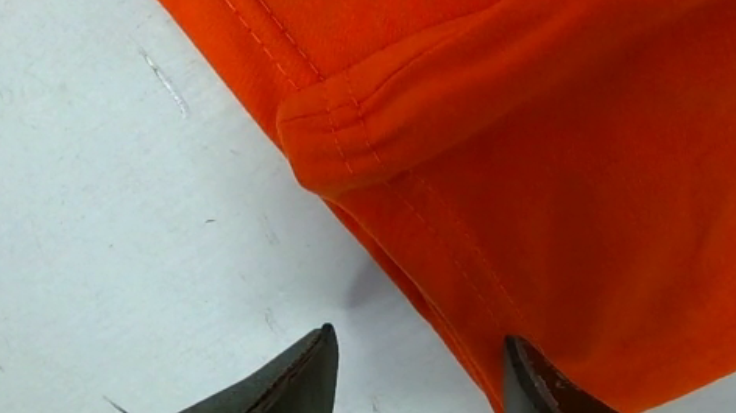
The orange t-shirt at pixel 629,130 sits 6.9cm from the gripper's fingertips.
